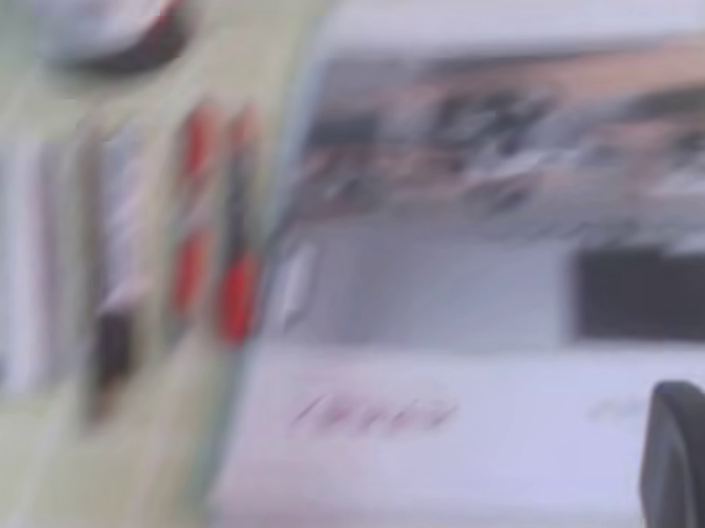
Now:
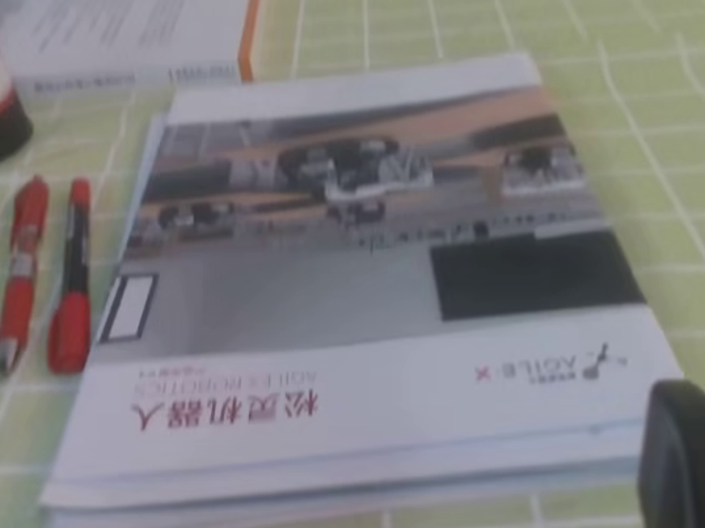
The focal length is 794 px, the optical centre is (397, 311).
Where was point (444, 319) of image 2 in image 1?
[574, 337]
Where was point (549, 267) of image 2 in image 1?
[680, 289]
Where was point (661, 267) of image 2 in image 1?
out of view
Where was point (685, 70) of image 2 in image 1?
out of view
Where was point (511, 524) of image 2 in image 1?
out of view
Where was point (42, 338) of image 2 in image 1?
[207, 302]
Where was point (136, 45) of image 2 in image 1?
out of view
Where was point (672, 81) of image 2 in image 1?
out of view
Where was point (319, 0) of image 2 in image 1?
out of view
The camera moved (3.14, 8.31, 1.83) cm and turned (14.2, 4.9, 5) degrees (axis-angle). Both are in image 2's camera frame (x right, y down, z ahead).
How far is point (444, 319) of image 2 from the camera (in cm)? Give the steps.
In image 1: (574, 337)
Lens distortion: small
Corrected for the turn = (574, 337) rotated by (-14.2, -4.9, -5) degrees = (519, 524)
Parallax in y = 524 − 319 = 205 px
Pixels from centre = 524 − 311 = 213 px
Depth = (focal length × move down − pixels from centre × move ahead) / parallax = (794 × 8.31 − 213 × 1.83) / 205 = (6598.14 − 389.79) / 205 = 6208.35 / 205 = 30.3 cm
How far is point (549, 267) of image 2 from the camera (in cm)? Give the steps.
In image 1: (680, 289)
Lens distortion: small
Corrected for the turn = (680, 289) rotated by (-14.2, -4.9, -5) degrees = (616, 465)
Parallax in y = 465 − 267 = 198 px
Pixels from centre = 465 − 311 = 154 px
Depth = (focal length × move down − pixels from centre × move ahead) / parallax = (794 × 8.31 − 154 × 1.83) / 198 = (6598.14 − 281.82) / 198 = 6316.32 / 198 = 31.9 cm
